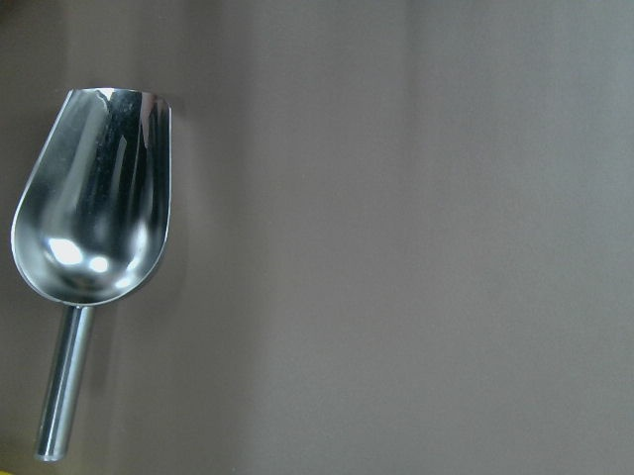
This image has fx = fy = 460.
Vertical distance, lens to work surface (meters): 0.315
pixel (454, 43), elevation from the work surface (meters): 0.000
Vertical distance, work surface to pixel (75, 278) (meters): 0.041
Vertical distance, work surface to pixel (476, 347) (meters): 0.000
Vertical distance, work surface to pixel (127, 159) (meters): 0.021
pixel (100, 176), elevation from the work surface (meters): 0.028
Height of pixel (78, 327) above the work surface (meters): 0.037
